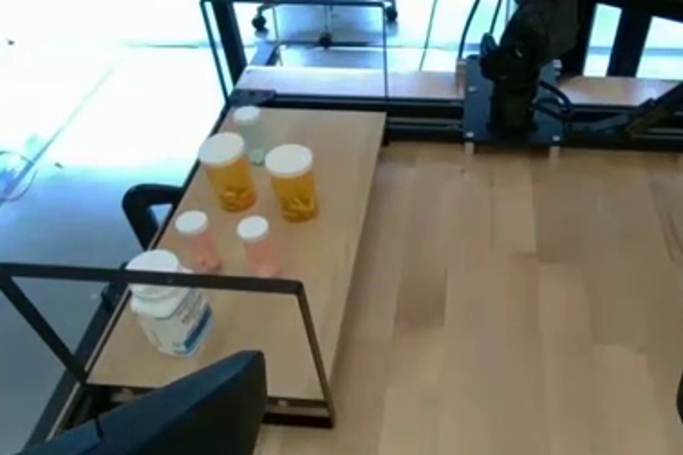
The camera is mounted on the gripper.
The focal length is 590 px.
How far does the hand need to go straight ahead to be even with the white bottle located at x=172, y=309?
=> Still 0.314 m.
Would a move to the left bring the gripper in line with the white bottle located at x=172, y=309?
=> Yes
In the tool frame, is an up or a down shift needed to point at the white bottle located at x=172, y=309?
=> Go down.
